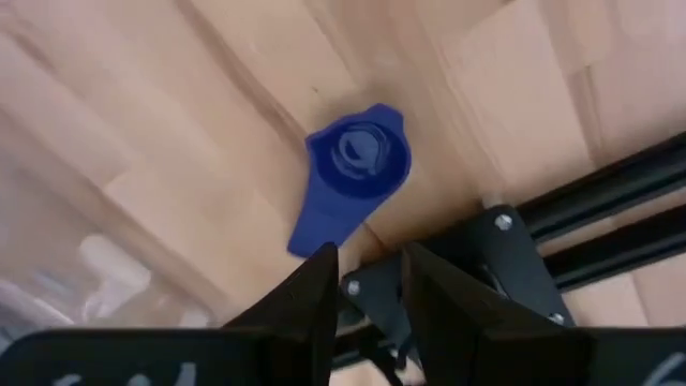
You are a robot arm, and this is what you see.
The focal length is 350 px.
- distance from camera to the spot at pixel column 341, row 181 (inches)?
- Depth: 8.0 inches.
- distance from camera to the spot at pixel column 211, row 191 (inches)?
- Depth: 9.2 inches.
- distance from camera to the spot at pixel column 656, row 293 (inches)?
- Depth: 10.2 inches.
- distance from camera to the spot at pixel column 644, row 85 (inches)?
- Depth: 7.2 inches.
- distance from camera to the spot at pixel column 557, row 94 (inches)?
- Depth: 7.4 inches.
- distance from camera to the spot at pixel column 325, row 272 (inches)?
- Depth: 3.2 inches.
